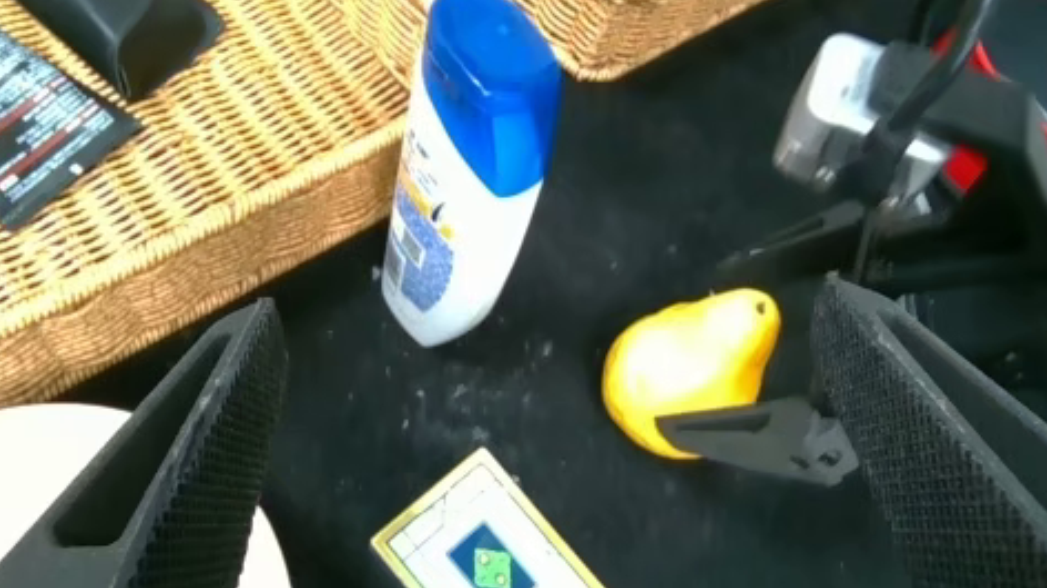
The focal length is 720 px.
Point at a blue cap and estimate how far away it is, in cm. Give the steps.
Pixel: (491, 65)
Endpoints: (440, 113), (553, 57)
Apparent size = sqrt((553 - 440)^2 + (113 - 57)^2) = 126 px
Real size ≈ 3.6 cm
Distance from the camera = focal length * real size / apparent size = 720 * 3.6 / 126 = 20.6 cm
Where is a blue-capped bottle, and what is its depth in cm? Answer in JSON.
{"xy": [482, 120], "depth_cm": 20.5}
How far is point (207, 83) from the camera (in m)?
0.364
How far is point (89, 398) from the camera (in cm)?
29.8
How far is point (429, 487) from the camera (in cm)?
31.3
